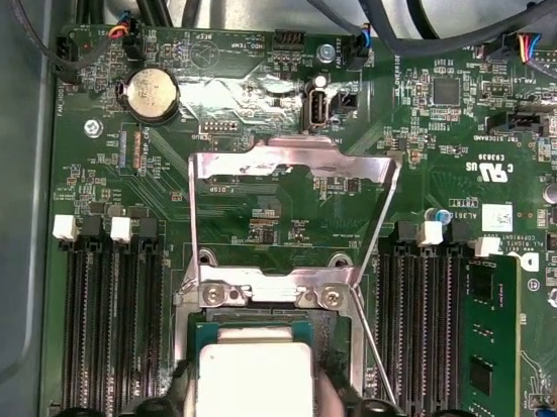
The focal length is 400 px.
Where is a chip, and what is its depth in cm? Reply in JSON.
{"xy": [445, 86], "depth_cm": 16.8}
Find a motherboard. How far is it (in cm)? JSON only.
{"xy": [259, 161], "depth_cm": 11.4}
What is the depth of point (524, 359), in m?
0.17
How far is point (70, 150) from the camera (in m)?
0.16
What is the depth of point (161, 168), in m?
0.16
